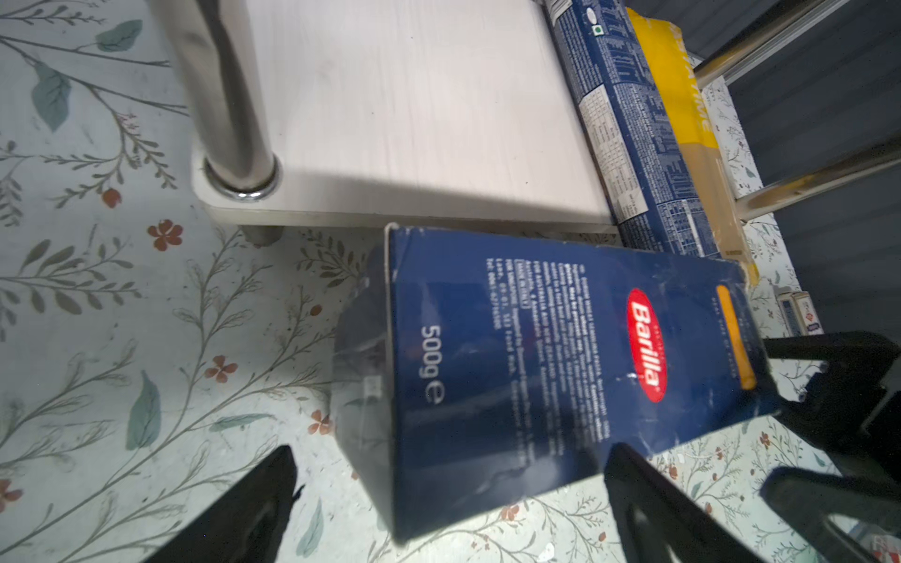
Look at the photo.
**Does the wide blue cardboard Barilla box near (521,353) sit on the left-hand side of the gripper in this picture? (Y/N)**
N

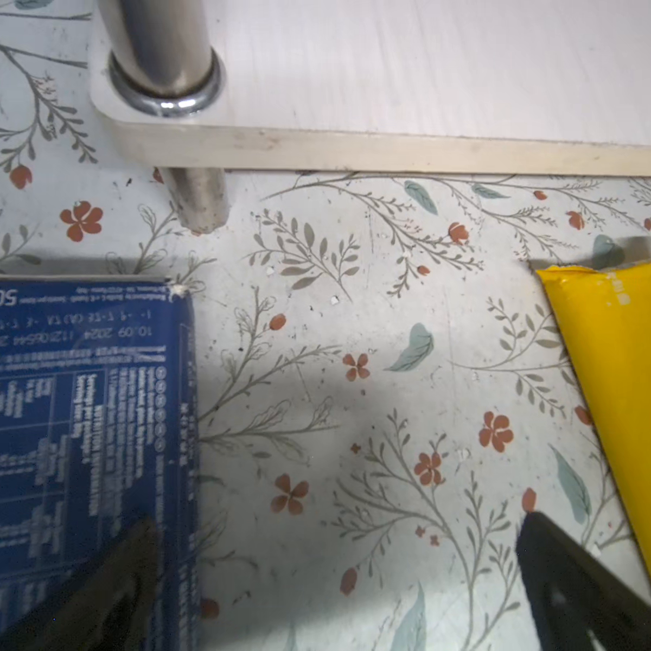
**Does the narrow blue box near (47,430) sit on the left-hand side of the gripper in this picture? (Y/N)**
Y

